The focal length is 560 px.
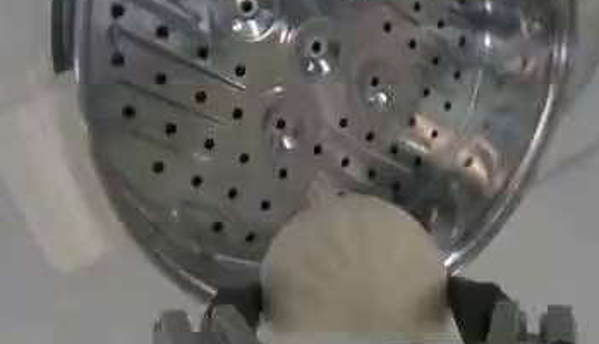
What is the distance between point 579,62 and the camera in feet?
2.226

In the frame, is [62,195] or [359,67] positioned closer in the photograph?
[359,67]

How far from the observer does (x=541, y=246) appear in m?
0.578

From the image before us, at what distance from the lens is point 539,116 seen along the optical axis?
352 mm

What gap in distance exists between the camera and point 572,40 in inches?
13.43

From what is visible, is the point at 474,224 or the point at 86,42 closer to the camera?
the point at 86,42

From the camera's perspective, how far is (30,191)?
427 mm

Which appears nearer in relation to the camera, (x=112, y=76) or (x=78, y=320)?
(x=112, y=76)

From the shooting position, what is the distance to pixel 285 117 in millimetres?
346

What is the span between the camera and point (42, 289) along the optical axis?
17.62 inches

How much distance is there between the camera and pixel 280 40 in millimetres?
333

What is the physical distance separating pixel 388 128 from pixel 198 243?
147mm

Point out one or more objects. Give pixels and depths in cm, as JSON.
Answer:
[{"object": "perforated tray", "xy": [313, 61], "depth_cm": 34.6}]

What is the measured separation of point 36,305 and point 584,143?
25.95 inches

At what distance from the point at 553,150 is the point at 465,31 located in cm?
37.2

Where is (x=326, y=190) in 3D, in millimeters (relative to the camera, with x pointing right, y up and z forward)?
(19, -12, 372)

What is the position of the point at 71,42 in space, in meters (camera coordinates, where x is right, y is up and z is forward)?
(-0.108, 0.062, 0.271)

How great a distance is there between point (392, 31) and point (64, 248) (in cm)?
29.9
